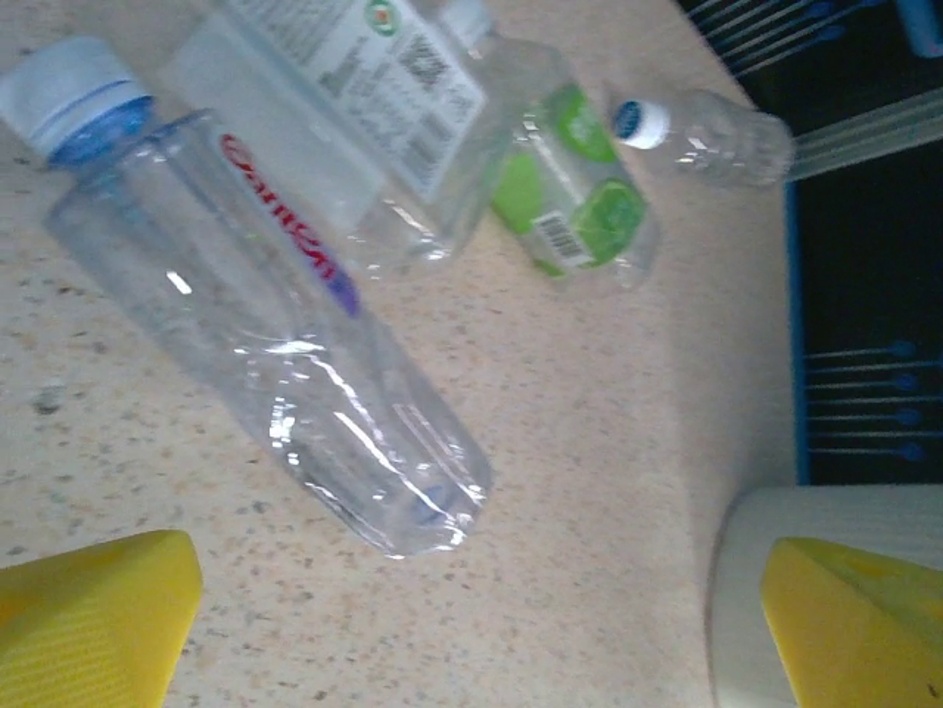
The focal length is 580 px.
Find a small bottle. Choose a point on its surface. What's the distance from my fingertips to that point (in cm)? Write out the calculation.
Where the fingertips would meet: pixel (479, 564), depth ≈ 9.3 cm
Small bottle: pixel (699, 133), depth ≈ 39.2 cm
Ahead = object depth − fingertip depth = 39.2 − 9.3 = 29.9 cm
Right of the fingertips ≈ 15.6 cm
Down from the fingertips ≈ -18.5 cm
Distance = √(ahead² + right² + down²) = √(29.9² + 15.6² + (-18.5)²) = 38.5 cm
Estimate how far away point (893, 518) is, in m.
0.386
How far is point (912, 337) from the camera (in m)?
0.607
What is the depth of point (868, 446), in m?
0.613
